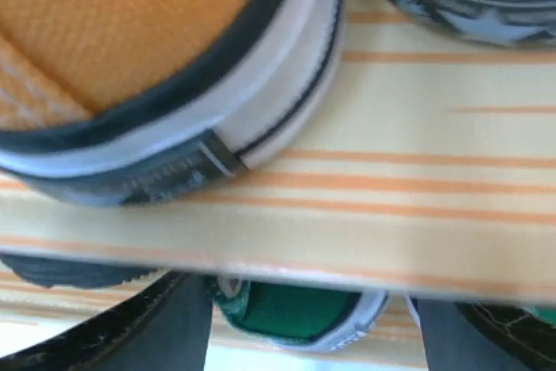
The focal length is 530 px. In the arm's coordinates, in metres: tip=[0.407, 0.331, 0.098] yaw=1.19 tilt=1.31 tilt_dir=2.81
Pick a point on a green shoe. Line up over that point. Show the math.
Green shoe: pixel (314, 320)
Going straight down, the gripper lands at: (315, 258)
Offset right in the image ≈ -0.003 m
Offset up in the image ≈ -0.015 m
Image right, in the arm's axes = (cos(yaw), sin(yaw)) = (cos(1.19), sin(1.19)) = (0.372, 0.928)
Image up, in the arm's axes = (-sin(yaw), cos(yaw)) = (-0.928, 0.372)
Move = offset right × image right + offset up × image up = -0.003 × (0.372, 0.928) + (-0.015) × (-0.928, 0.372) = (0.013, -0.008) m
Goal = tip + move = (0.407, 0.331) + (0.013, -0.008) = (0.420, 0.323) m
Length of the move = √(0.013² + (-0.008)²) = 0.015 m
Lined up before the move (within 0.02 m)? 0.015 < 0.02, so yes
